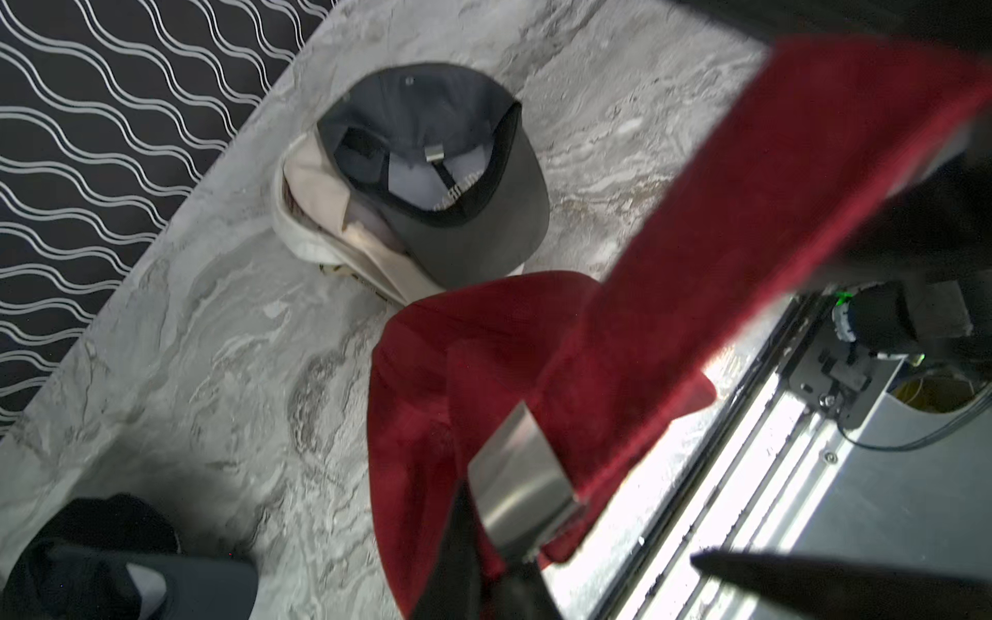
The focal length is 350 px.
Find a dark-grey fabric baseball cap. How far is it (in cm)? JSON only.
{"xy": [425, 143], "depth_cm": 39.4}
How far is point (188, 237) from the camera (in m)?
0.48
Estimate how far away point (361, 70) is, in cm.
49.0
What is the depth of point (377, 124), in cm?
35.5
